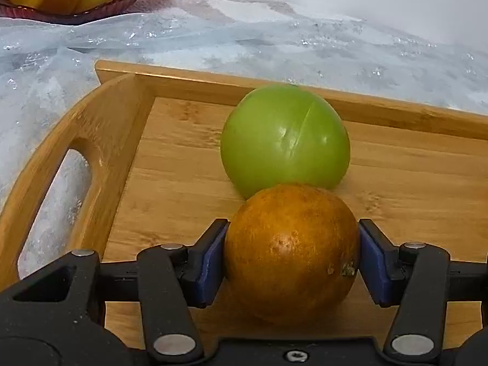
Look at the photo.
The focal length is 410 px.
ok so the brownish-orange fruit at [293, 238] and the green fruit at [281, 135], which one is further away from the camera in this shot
The green fruit
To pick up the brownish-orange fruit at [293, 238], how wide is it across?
43 mm
